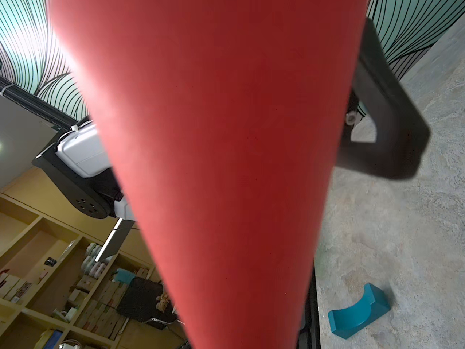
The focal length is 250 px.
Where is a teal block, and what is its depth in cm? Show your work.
Location: (352, 318)
Edges: (331, 331), (383, 293)
Size in pixels = √((383 − 331)² + (331 − 293)²) = 64 px
Actual size ≈ 8.0 cm
Depth = focal length × actual size ÷ size in pixels = 250 × 8.0 ÷ 64 = 31.2 cm
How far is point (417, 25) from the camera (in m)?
0.506
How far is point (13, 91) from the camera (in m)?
0.670
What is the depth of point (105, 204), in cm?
37.4
